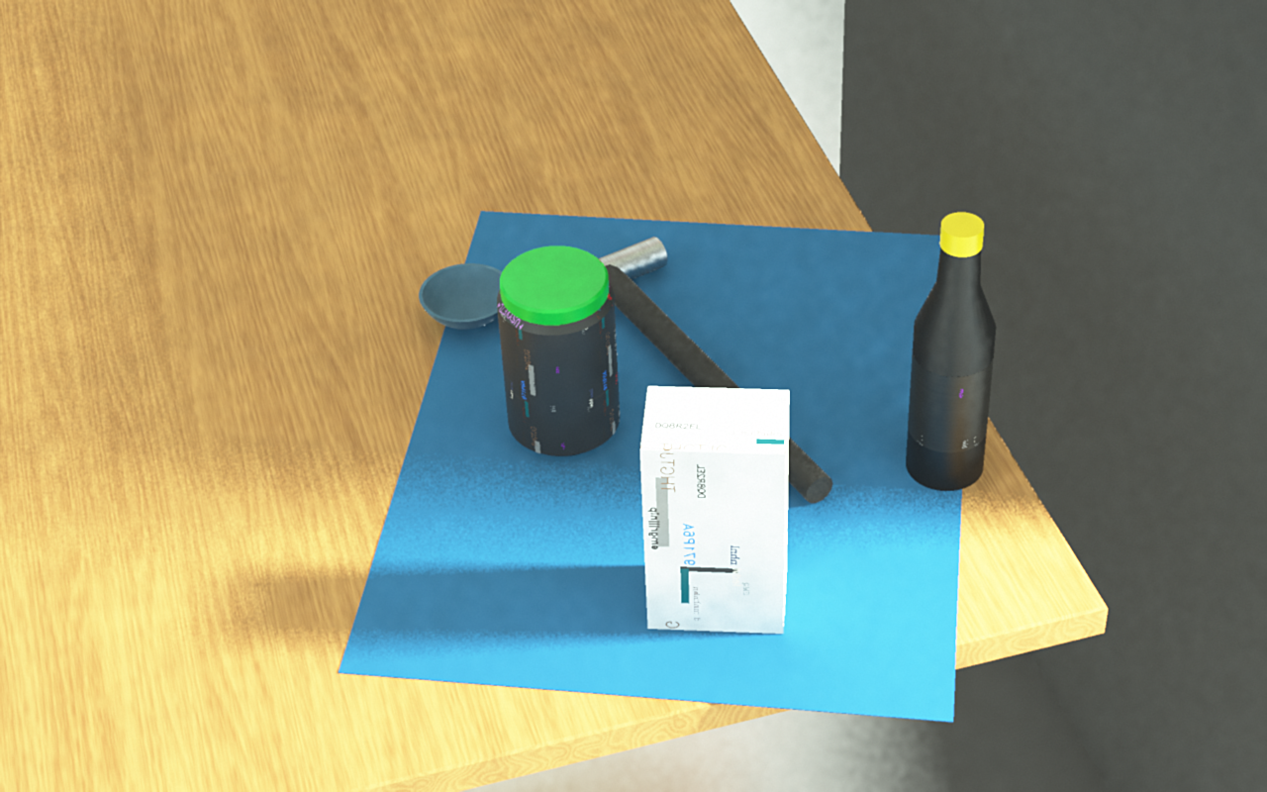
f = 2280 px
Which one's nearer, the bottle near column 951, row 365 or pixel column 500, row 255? the bottle near column 951, row 365
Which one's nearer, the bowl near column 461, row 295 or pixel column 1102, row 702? the bowl near column 461, row 295
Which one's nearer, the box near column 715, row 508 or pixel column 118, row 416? the box near column 715, row 508
